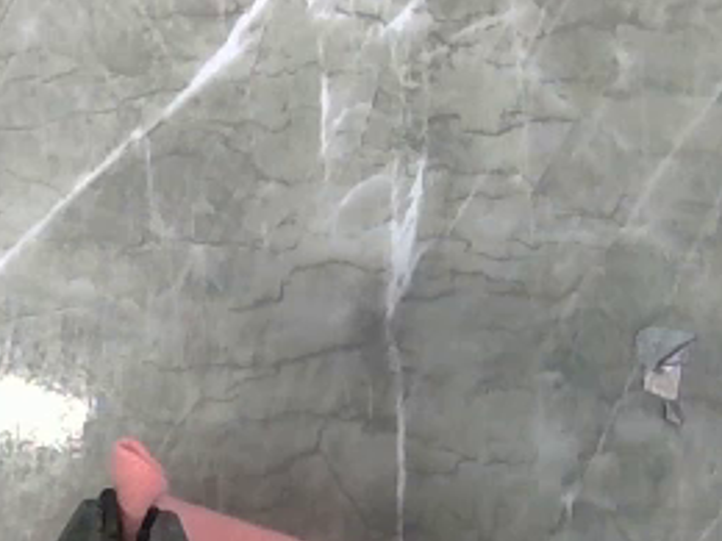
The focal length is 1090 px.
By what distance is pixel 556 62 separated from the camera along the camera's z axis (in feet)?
0.768

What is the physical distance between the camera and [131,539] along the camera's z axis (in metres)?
0.128

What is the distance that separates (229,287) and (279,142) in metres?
0.031

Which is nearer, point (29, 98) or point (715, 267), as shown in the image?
point (29, 98)

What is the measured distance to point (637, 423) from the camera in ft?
0.750

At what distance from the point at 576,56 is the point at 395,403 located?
79 millimetres

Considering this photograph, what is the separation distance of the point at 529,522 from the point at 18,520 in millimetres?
102

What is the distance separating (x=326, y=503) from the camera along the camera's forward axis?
0.215 meters

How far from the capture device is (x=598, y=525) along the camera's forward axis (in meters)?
0.225

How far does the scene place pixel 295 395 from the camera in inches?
8.53

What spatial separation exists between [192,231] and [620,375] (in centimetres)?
9.1

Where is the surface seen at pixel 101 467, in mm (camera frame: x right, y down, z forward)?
(-51, 39, 208)

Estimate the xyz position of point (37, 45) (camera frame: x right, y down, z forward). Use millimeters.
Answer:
(-64, -45, 215)

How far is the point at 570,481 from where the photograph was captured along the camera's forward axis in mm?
225

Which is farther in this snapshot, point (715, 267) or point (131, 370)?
point (715, 267)

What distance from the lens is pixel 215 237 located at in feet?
0.713

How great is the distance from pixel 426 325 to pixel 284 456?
0.126ft

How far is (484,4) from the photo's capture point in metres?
0.233

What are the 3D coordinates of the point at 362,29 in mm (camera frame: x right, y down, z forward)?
(-1, -48, 228)

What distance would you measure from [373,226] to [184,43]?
0.052 m
